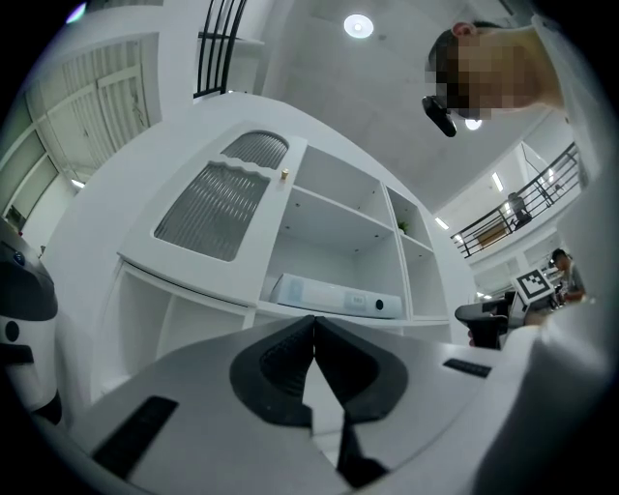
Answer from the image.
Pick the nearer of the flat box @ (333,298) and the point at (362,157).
The flat box @ (333,298)

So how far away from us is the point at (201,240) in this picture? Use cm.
Approximately 23.4 centimetres

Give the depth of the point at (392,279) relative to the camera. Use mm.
Approximately 436 millimetres

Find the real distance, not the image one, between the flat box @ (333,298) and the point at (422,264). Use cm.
Approximately 58.1 centimetres

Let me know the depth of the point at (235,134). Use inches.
Approximately 15.7 inches

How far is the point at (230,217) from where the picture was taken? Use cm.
Approximately 27.4 centimetres

